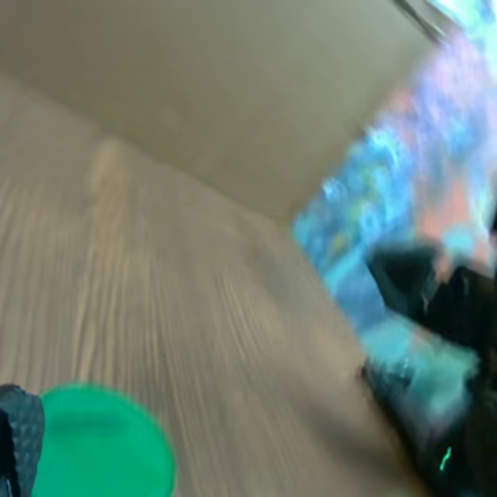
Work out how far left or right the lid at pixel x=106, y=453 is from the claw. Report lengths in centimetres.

left by 5.5 cm

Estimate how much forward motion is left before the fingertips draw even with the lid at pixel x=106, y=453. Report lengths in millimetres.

48 mm

